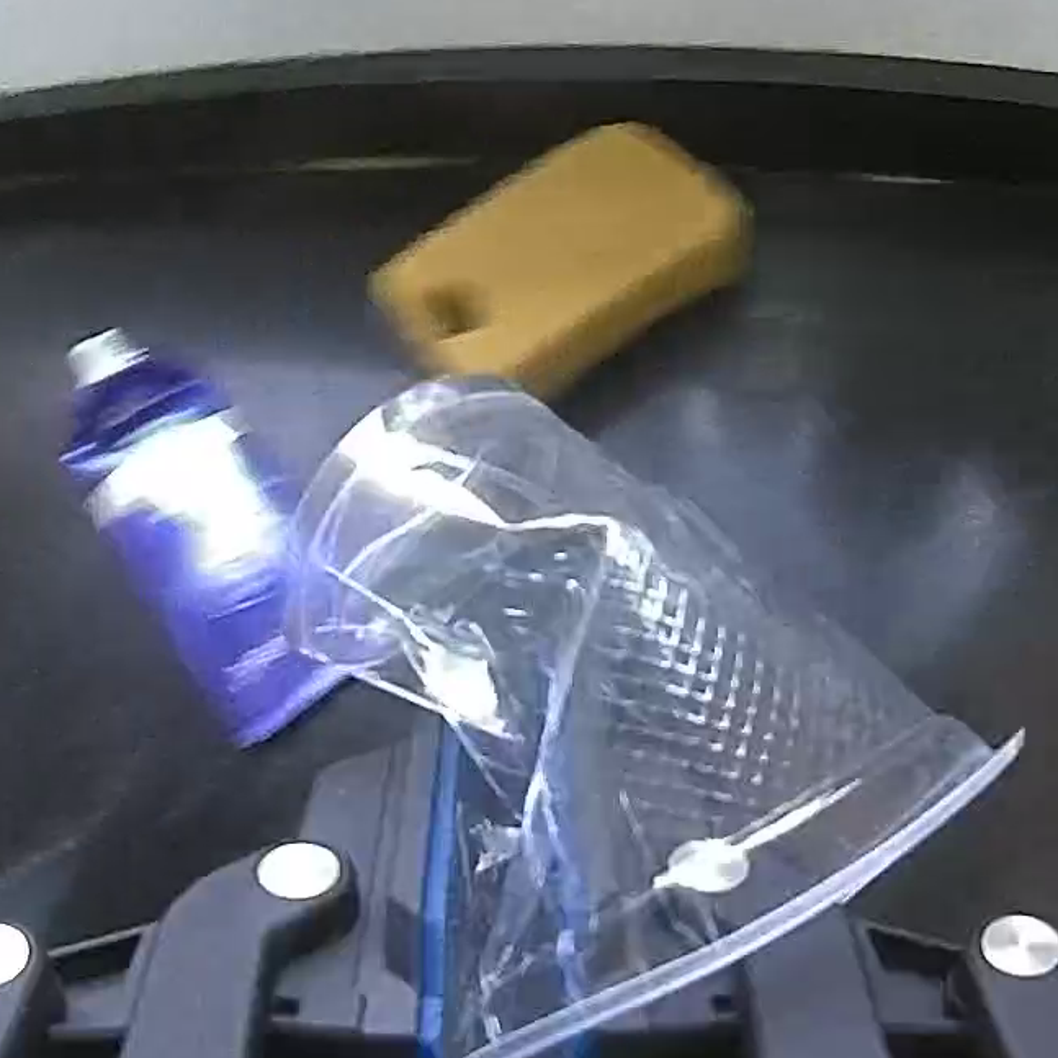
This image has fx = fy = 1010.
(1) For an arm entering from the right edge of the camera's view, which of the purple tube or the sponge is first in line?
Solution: the sponge
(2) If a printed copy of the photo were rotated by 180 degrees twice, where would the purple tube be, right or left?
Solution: left
